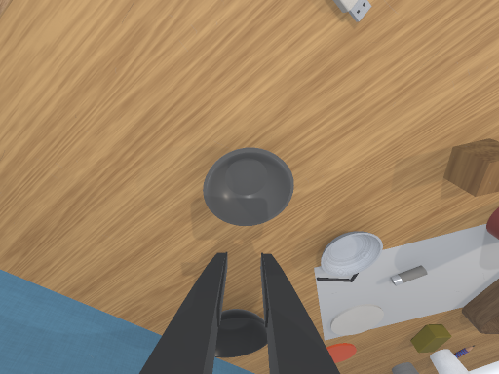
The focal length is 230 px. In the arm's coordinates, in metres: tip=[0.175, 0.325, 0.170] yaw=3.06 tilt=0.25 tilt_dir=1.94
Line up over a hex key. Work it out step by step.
Hex key: pixel (338, 280)
Going straight down, the gripper lands at: (232, 156)
Offset right in the image: about 0.161 m
Offset up in the image: about -0.216 m
Image right, in the arm's axes = (cos(yaw), sin(yaw)) = (cos(3.06), sin(3.06)) = (-0.997, 0.082)
Image up, in the arm's axes = (-sin(yaw), cos(yaw)) = (-0.082, -0.997)
Move = offset right * image right + offset up * image up = 0.161 * (-0.997, 0.082) + (-0.216) * (-0.082, -0.997) = (-0.143, 0.229) m
Goal = tip + move = (0.175, 0.325) + (-0.143, 0.229) = (0.032, 0.554) m
Length of the move = sqrt((-0.143)^2 + 0.229^2) = 0.270 m
Already lined up (within 0.02 m)? 0.270 >= 0.02, so no
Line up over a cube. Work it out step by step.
Cube: pixel (475, 167)
Going straight down, the gripper lands at: (232, 156)
Offset right in the image: about 0.245 m
Offset up in the image: about -0.009 m
Image right, in the arm's axes = (cos(yaw), sin(yaw)) = (cos(3.06), sin(3.06)) = (-0.997, 0.082)
Image up, in the arm's axes = (-sin(yaw), cos(yaw)) = (-0.082, -0.997)
Move = offset right * image right + offset up * image up = 0.245 * (-0.997, 0.082) + (-0.009) * (-0.082, -0.997) = (-0.244, 0.029) m
Goal = tip + move = (0.175, 0.325) + (-0.244, 0.029) = (-0.069, 0.354) m
Length of the move = sqrt((-0.244)^2 + 0.029^2) = 0.246 m
Already lined up (within 0.02 m)? 0.246 >= 0.02, so no
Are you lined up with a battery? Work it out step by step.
Battery: pixel (408, 275)
Going straight down, the gripper lands at: (232, 156)
Offset right in the image: about 0.272 m
Offset up in the image: about -0.209 m
Image right, in the arm's axes = (cos(yaw), sin(yaw)) = (cos(3.06), sin(3.06)) = (-0.997, 0.082)
Image up, in the arm's axes = (-sin(yaw), cos(yaw)) = (-0.082, -0.997)
Move = offset right * image right + offset up * image up = 0.272 * (-0.997, 0.082) + (-0.209) * (-0.082, -0.997) = (-0.254, 0.231) m
Goal = tip + move = (0.175, 0.325) + (-0.254, 0.231) = (-0.079, 0.556) m
Length of the move = sqrt((-0.254)^2 + 0.231^2) = 0.343 m
Lined up (within 0.02 m)? 0.343 >= 0.02, so no
